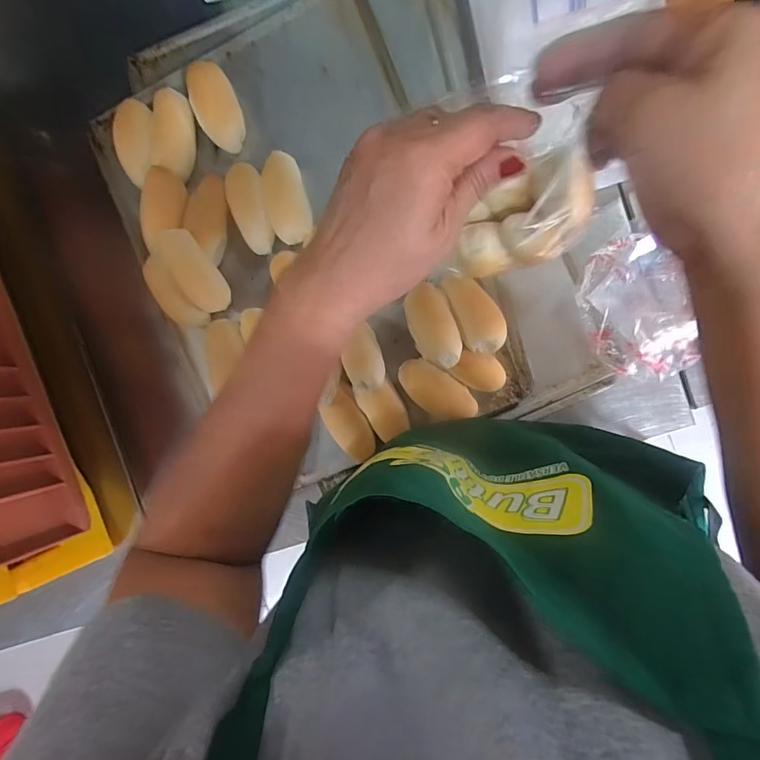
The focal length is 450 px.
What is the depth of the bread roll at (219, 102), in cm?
45.7
